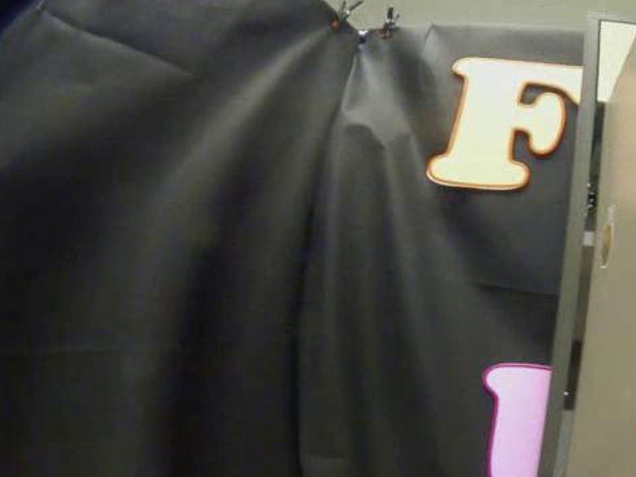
Question: What's the straight distance from the surface at (302, 259) over to the surface at (344, 140)? (in cm)
Answer: about 23.7 cm

Question: What's the straight distance from the surface at (376, 446) over to the surface at (403, 290)? (in cm)
Answer: about 28.7 cm

Question: What's the straight distance from the surface at (395, 241) over to the surface at (228, 375)? (in cm)
Answer: about 33.3 cm

Question: How much distance separates the camera from the surface at (376, 446)? (in cm)
Answer: about 61.0 cm

